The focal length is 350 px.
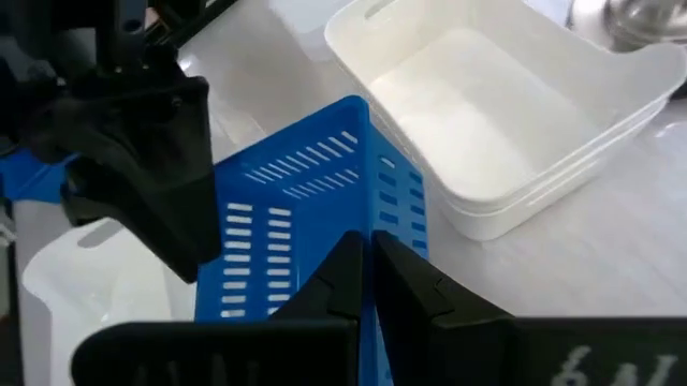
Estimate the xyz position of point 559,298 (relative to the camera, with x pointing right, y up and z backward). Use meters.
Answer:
(0.145, -0.072, -0.230)

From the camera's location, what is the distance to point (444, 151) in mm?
292

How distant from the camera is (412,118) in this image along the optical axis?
315 millimetres

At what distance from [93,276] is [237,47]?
0.326 metres

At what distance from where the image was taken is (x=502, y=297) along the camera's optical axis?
0.796 feet

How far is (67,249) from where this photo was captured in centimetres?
31.3

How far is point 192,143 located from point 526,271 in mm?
229

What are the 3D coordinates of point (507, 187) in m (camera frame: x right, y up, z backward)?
(0.125, 0.003, -0.263)

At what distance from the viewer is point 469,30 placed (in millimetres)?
327

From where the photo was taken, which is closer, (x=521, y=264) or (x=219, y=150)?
(x=521, y=264)

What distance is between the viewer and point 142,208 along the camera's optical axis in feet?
0.542

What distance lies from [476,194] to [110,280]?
358mm

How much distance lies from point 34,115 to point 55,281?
233 mm

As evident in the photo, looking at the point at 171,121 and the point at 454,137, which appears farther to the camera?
the point at 454,137

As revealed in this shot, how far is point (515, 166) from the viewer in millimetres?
266

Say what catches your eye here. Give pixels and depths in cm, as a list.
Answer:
- stacked white baskets (505, 119): 28.3 cm
- blue basket (312, 216): 18.6 cm

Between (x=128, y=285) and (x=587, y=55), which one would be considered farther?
(x=128, y=285)

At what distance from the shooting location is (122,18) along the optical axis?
0.119 metres
